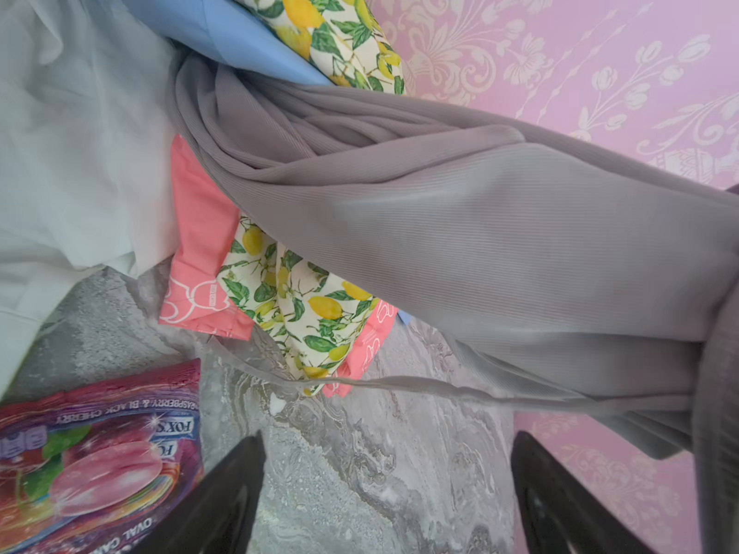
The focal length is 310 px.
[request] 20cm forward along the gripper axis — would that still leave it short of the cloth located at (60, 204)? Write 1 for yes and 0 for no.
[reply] 0
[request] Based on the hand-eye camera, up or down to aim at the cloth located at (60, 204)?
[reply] In the camera picture, the vertical way to aim at the cloth located at (60, 204) is up.
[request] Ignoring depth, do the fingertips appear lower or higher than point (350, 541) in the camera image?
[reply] In the camera image, the fingertips appear higher than point (350, 541).
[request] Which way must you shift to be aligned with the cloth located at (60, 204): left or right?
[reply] Aligning the TCP with the cloth located at (60, 204) requires a shift to the left.
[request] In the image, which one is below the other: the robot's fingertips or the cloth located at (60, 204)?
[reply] The robot's fingertips appear below the cloth located at (60, 204) in the image.
